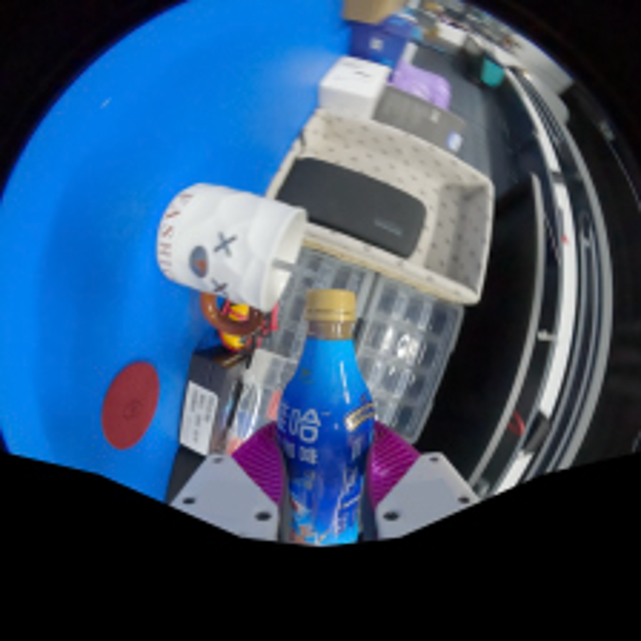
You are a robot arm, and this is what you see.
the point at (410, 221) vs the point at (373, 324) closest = point at (410, 221)
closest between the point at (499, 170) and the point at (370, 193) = point at (370, 193)
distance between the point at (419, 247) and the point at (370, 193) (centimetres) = 14
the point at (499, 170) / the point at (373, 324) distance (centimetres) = 80
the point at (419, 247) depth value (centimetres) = 40
